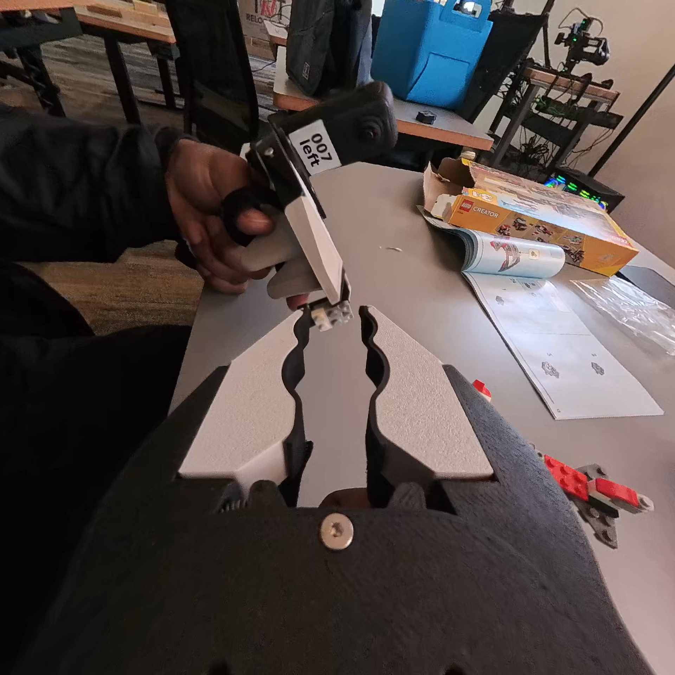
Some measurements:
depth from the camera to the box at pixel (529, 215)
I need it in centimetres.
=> 40.8 cm.
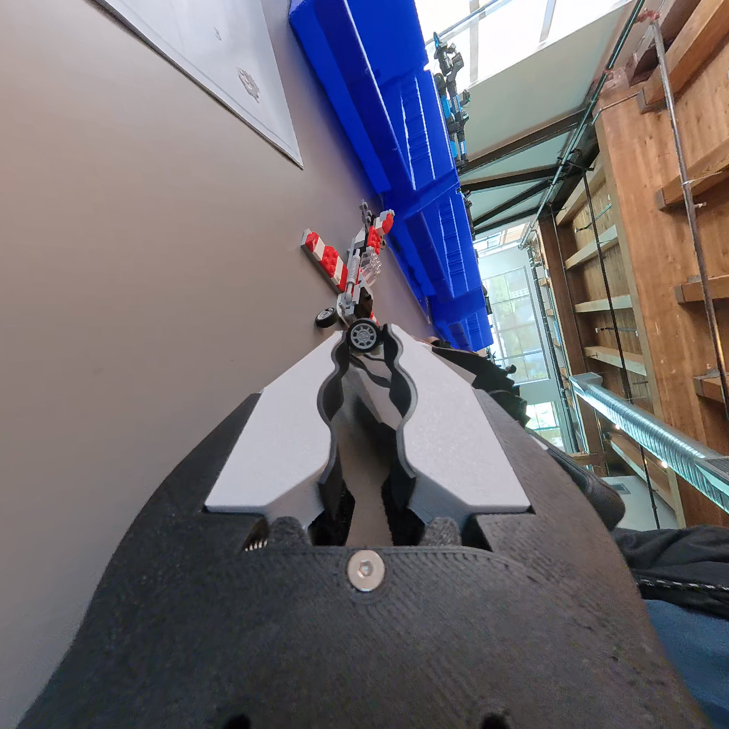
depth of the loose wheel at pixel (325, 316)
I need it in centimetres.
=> 19.2 cm.
